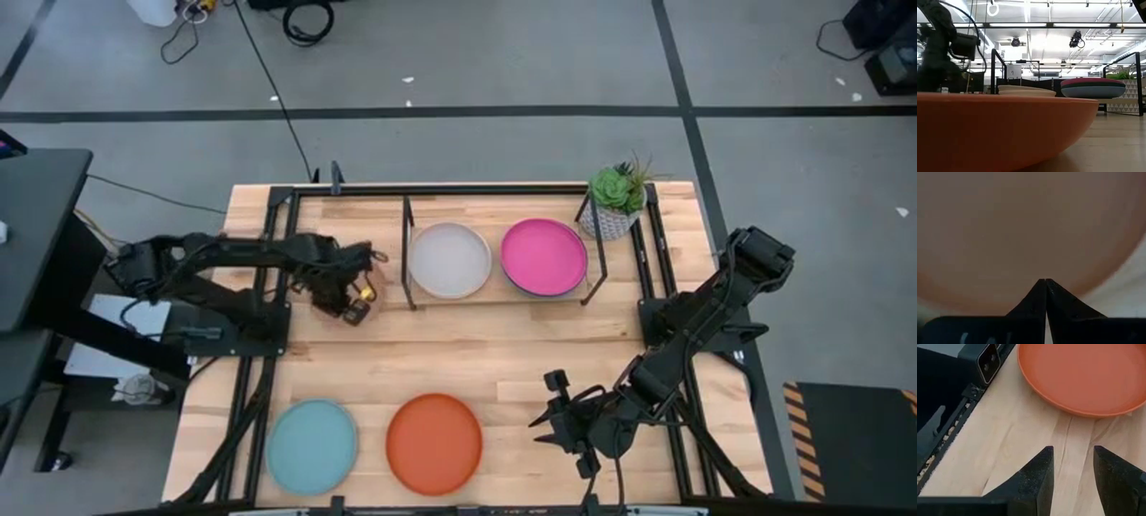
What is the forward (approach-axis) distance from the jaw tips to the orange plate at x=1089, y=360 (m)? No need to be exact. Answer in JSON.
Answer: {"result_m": 0.22}
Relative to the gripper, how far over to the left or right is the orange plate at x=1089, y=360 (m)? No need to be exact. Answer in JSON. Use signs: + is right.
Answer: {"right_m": 0.04}
